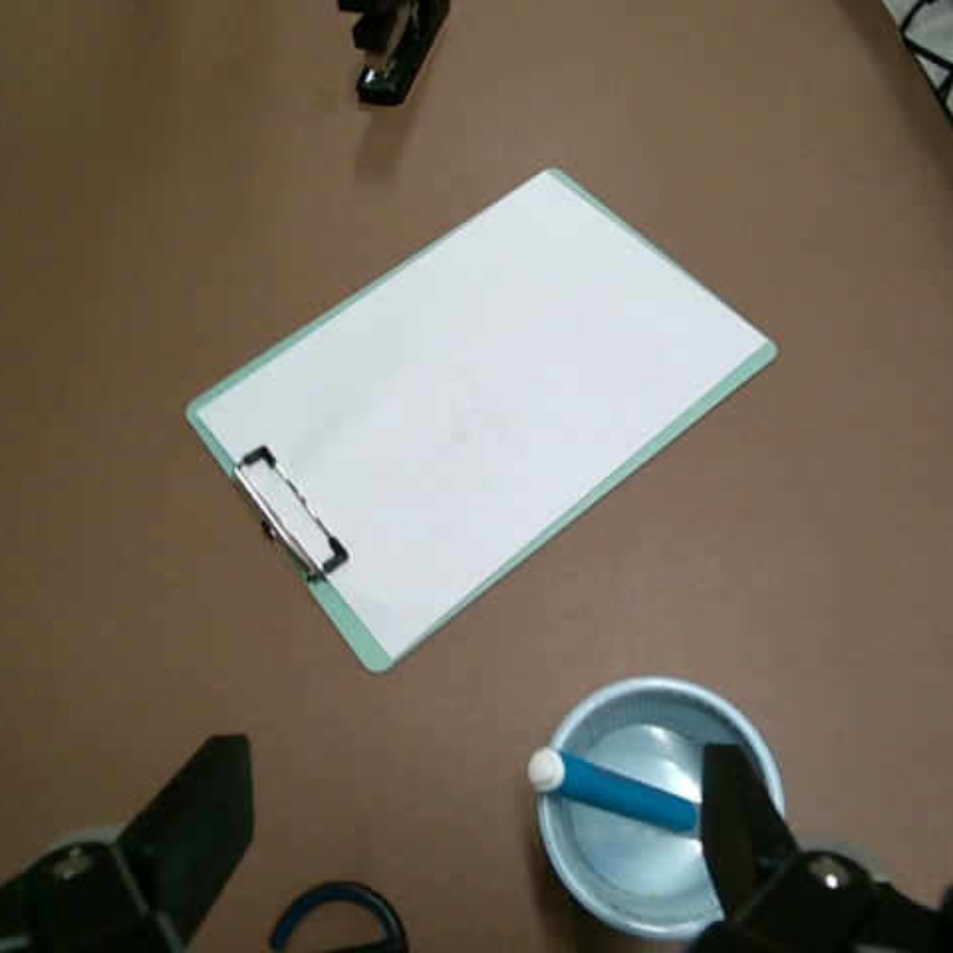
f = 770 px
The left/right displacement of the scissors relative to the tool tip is 8 cm left.
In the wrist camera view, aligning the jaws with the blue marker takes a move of 2 cm right and 6 cm down.
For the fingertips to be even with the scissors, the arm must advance 18 cm.
